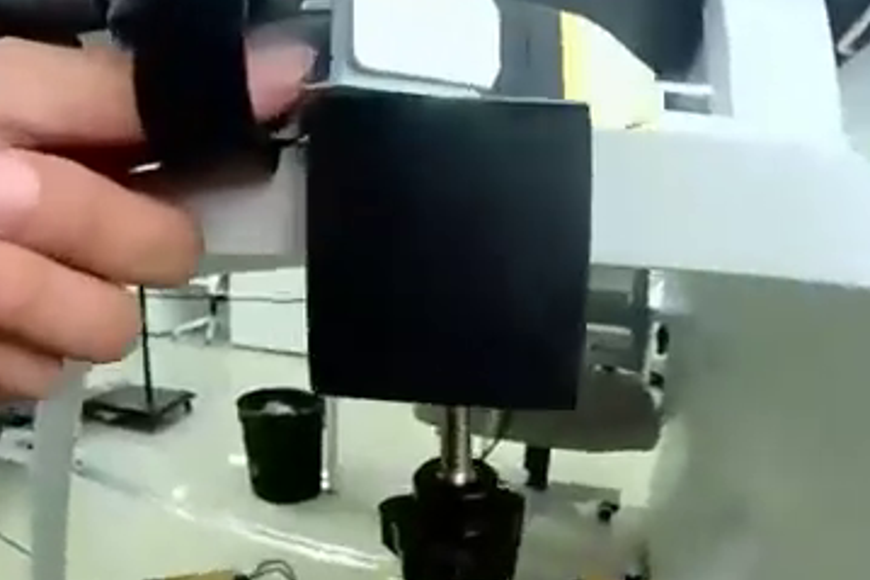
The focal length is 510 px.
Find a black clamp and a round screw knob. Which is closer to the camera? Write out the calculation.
Black clamp: at (447, 248), depth ≈ 8.5 cm
Round screw knob: at (451, 530), depth ≈ 10.8 cm
Compare the depths: 8.5 < 10.8
Answer: black clamp
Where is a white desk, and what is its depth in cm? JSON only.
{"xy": [830, 236], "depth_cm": 6.5}
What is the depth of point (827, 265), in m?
0.066
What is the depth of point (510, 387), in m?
0.087
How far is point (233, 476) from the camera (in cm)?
148.8
